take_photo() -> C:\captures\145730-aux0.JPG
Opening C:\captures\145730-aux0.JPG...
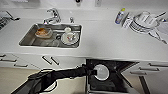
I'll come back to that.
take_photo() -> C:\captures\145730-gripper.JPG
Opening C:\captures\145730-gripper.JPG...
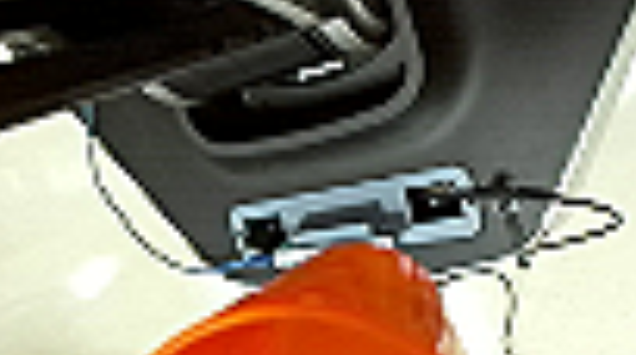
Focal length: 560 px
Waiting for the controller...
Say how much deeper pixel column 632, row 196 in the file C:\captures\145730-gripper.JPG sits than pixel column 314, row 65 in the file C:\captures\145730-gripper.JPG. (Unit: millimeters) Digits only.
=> 277
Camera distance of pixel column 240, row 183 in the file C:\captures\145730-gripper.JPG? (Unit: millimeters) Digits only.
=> 498
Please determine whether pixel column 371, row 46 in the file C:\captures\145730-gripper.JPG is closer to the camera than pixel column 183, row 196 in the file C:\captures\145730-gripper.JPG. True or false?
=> true
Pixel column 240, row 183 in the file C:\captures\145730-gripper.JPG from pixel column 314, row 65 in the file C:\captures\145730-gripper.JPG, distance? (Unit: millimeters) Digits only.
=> 156
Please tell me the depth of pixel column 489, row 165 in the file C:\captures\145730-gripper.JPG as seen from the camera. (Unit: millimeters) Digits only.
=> 382
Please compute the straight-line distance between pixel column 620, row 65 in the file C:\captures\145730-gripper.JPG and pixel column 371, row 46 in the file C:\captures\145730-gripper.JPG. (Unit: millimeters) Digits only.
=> 162
